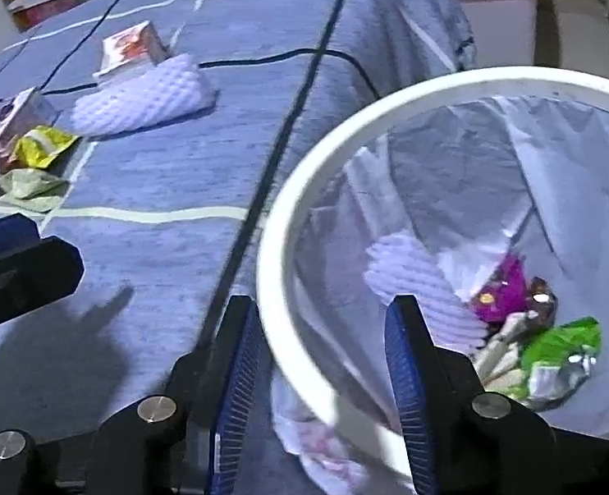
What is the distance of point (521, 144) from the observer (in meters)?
0.296

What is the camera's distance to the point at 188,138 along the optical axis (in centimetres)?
31.6

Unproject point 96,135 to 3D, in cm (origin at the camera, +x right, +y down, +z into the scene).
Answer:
(-15.5, -8.0, 34.7)

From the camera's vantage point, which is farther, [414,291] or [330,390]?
[414,291]

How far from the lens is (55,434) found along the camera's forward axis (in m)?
0.205

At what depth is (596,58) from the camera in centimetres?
101.1

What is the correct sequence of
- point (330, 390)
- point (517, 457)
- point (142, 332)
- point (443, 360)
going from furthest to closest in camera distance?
point (142, 332) → point (330, 390) → point (443, 360) → point (517, 457)

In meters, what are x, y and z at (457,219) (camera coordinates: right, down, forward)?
(0.111, -0.019, 0.357)

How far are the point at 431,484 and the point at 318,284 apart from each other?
192mm

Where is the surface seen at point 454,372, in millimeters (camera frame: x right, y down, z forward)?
(29, 25, 94)

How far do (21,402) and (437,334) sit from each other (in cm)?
24.0

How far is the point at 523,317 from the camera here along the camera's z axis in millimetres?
311

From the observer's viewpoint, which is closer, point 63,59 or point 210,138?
point 210,138

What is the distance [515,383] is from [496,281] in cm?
7.9

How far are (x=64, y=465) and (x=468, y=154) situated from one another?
30.2 centimetres

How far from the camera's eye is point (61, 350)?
0.237 m

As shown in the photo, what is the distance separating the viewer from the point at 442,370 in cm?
9.5

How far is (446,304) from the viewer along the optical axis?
0.967ft

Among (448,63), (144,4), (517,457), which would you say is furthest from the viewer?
(144,4)

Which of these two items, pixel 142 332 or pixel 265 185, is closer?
pixel 142 332

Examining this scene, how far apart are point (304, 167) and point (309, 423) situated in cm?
13.3

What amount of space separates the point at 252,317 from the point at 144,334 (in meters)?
0.131

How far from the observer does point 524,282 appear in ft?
1.131
